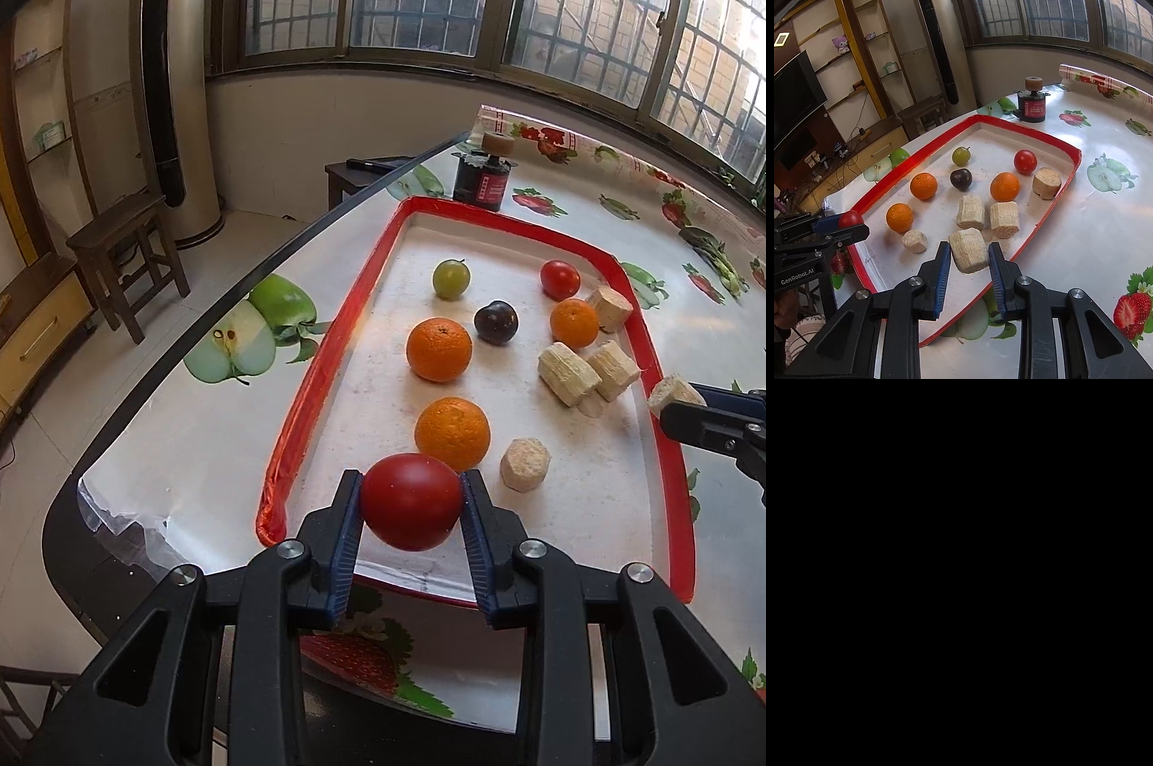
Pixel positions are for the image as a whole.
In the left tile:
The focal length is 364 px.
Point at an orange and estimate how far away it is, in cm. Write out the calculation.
Position in the image: (451, 434)
Opposite edges: (421, 413), (488, 449)
Span in the image = sqrt((488 - 421)^2 + (449 - 413)^2) = 76 px
Real span ≈ 3.5 cm
Depth = focal length * real span / span in the image = 364 * 3.5 / 76 = 16.8 cm
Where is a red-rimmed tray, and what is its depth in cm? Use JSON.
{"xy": [323, 378], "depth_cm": 17.6}
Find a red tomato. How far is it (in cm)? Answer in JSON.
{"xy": [411, 501], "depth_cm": 10.0}
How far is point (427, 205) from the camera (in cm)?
29.9
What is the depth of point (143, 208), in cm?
94.1
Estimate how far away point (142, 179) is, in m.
1.25
